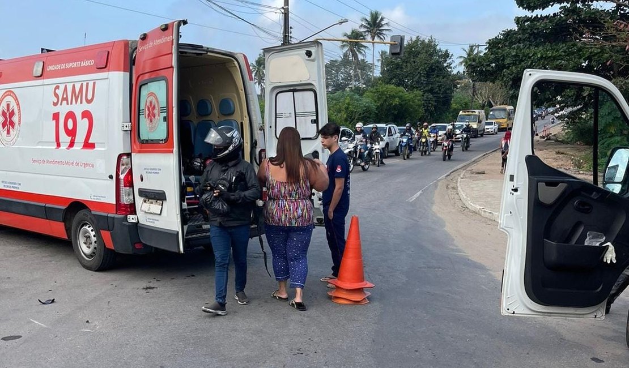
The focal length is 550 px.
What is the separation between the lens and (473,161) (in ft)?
85.4

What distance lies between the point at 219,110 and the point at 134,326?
3.57 metres

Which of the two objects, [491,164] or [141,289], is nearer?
[141,289]

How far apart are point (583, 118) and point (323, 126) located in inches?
699

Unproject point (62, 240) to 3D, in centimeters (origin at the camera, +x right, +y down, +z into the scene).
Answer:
(-372, 83, 810)

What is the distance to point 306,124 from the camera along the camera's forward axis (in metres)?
6.94

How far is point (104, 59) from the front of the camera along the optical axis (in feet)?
19.7

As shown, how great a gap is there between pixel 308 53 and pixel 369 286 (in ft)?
9.18

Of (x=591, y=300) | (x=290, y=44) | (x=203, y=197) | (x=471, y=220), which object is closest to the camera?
(x=591, y=300)

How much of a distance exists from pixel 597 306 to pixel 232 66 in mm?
4864

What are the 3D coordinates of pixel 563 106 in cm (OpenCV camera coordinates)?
(686, -214, 1512)

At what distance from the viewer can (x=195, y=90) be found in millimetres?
7820

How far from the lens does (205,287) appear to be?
601 centimetres

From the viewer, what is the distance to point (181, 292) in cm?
582

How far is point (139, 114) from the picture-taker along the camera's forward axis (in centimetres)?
586

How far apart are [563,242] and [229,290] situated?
3.44 meters

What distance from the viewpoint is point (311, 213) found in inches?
212

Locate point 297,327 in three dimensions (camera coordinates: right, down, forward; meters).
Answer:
(-0.15, 1.28, 4.89)

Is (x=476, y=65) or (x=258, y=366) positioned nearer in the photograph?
(x=258, y=366)

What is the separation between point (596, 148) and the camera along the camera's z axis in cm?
425

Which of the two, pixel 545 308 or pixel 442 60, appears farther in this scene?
pixel 442 60

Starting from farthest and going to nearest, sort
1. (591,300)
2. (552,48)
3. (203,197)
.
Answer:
(552,48)
(203,197)
(591,300)

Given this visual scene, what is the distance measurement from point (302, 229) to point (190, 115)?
11.1 ft
